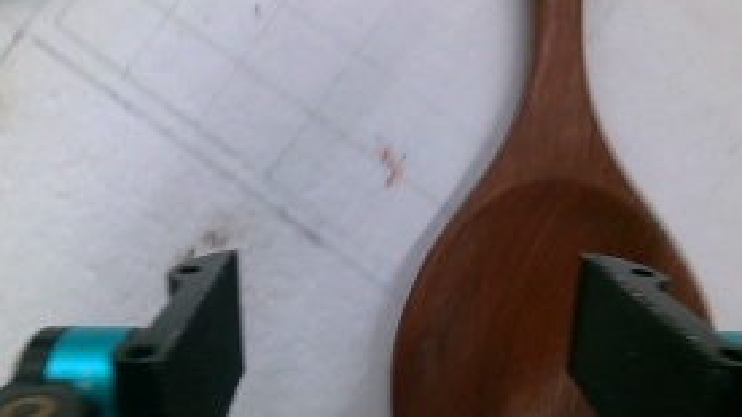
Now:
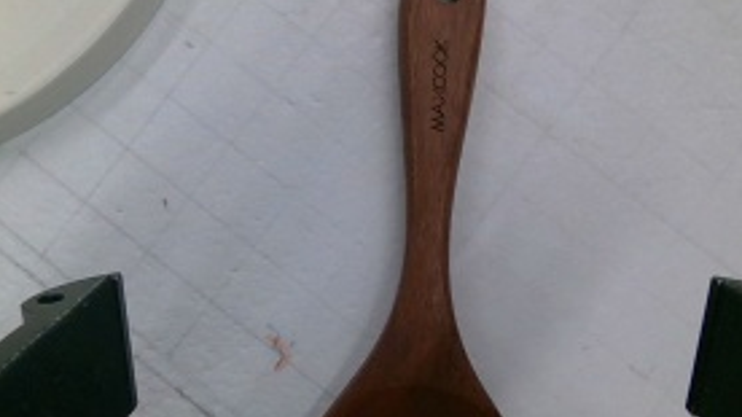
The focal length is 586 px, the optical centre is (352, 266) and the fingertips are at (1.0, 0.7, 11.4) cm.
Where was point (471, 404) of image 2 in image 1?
[618, 198]
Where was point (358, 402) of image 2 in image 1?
[488, 205]
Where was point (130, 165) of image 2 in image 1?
out of view
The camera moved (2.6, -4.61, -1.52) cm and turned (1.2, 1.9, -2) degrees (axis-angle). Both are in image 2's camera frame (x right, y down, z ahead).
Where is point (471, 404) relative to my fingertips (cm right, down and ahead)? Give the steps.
Same point in image 1: (618, 198)
Lens distortion: small
Without the rotation = (618, 198) rotated by (-1.2, -1.9, 2) degrees = (596, 220)
Shift in y = 220 − 404 = -184 px
Pixels from centre = 220 − 266 = -46 px
Depth = (focal length × move down − pixels from centre × move ahead) ÷ shift = (586 × (-4.61) − (-46) × (-1.52)) ÷ (-184) = (-2701.46 − 69.92) ÷ (-184) = -2771.38 ÷ (-184) = 15.1 cm
Right of the camera = (x − centre x) × depth ÷ focal length = (471 − 352) × 15.1 ÷ 586 = 3.1 cm
Down from the camera = (y − centre y) × depth ÷ focal length = (404 − 266) × 15.1 ÷ 586 = 3.6 cm
From the fingertips = (right, down, depth) − fingertips = (3.1, 3.6, 15.1) − (1.0, 0.7, 11.4) = (2.1, 2.9, 3.7) cm
If I closed now, would that point be between the fingertips? no
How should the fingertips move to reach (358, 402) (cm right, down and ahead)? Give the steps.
Same point in image 1: (488, 205)
Lens distortion: small
Without the rotation = (488, 205) rotated by (-1.2, -1.9, 2) degrees = (469, 222)
Shift in y = 222 − 402 = -180 px
Pixels from centre = 222 − 266 = -44 px
Depth = (focal length × move down − pixels from centre × move ahead) ÷ shift = (586 × (-4.61) − (-44) × (-1.52)) ÷ (-180) = (-2701.46 − 66.88) ÷ (-180) = -2768.34 ÷ (-180) = 15.4 cm
Right of the camera = (x − centre x) × depth ÷ focal length = (358 − 352) × 15.4 ÷ 586 = 0.2 cm
Down from the camera = (y − centre y) × depth ÷ focal length = (402 − 266) × 15.4 ÷ 586 = 3.6 cm
From the fingertips = (right, down, depth) − fingertips = (0.2, 3.6, 15.4) − (1.0, 0.7, 11.4) = (-0.8, 2.9, 4.0) cm
If I closed now, would that point be between the fingertips? no
